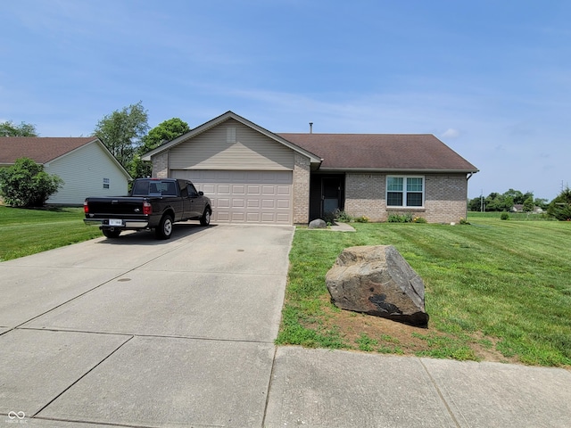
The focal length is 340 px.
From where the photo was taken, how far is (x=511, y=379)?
3.18 m

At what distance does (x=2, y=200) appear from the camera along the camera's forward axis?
952 inches

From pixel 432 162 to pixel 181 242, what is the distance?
14.1 meters

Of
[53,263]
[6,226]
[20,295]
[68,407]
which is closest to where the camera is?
[68,407]

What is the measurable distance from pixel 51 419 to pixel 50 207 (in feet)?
85.9

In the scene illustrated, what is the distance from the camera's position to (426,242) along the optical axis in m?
10.6

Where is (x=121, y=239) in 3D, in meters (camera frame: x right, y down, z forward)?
(-4.96, 0.77, 10.42)

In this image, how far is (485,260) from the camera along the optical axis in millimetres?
8125

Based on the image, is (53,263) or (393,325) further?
(53,263)

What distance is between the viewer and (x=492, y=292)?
562cm

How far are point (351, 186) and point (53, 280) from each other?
1470cm

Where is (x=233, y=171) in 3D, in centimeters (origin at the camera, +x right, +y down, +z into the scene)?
(-228, -185, 1505)

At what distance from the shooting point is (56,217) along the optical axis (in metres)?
18.9

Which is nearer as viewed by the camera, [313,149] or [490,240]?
[490,240]

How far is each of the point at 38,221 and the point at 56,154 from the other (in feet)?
40.6

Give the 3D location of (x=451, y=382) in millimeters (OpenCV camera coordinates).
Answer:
(1496, 1520, 3096)

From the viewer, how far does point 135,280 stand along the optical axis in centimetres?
607

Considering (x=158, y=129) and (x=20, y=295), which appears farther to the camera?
(x=158, y=129)

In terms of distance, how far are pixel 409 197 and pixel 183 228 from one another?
467 inches

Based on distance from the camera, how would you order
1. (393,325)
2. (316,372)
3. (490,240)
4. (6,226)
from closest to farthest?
1. (316,372)
2. (393,325)
3. (490,240)
4. (6,226)

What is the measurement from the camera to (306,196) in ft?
48.3

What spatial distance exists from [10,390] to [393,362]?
3410 mm

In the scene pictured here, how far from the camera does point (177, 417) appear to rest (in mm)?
2555
